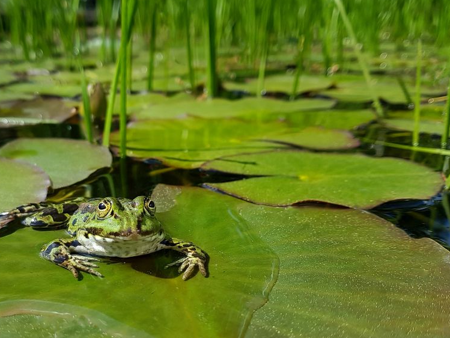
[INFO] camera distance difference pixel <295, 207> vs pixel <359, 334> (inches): 3
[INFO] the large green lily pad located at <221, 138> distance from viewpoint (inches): 13
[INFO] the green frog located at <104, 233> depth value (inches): 8
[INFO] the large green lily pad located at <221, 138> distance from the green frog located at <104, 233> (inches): 6
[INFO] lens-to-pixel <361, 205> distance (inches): 9
